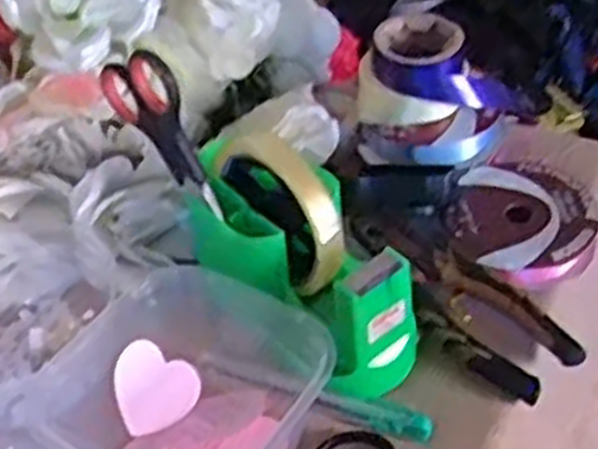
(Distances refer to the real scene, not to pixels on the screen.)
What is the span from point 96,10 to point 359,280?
0.740 feet

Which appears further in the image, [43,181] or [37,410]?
[43,181]

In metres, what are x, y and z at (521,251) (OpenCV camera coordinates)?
(0.129, 0.016, 0.528)

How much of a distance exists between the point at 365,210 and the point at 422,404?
0.428 feet

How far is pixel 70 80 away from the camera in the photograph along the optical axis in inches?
21.73

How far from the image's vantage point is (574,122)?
956 mm

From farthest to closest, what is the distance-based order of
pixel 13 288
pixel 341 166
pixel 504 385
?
pixel 341 166, pixel 13 288, pixel 504 385

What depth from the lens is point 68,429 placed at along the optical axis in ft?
1.61

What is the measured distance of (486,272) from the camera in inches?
20.85

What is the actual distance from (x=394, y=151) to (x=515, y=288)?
0.13 meters

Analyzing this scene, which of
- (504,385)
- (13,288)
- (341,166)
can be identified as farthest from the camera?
(341,166)

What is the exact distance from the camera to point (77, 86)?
55.4cm

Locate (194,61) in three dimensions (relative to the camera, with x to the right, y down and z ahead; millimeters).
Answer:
(-69, -107, 605)

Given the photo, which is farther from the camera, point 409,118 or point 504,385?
point 409,118

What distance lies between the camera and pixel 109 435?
48.6 centimetres

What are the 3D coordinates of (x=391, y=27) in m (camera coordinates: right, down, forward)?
(0.063, -0.135, 0.620)

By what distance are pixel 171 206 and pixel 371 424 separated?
0.576 feet

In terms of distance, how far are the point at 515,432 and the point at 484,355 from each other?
0.04 metres

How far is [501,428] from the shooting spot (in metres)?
0.47

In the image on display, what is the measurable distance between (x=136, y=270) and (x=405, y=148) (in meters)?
0.19

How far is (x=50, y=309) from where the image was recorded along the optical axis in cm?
53.9

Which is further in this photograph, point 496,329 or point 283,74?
point 283,74

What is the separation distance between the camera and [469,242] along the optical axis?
1.779ft
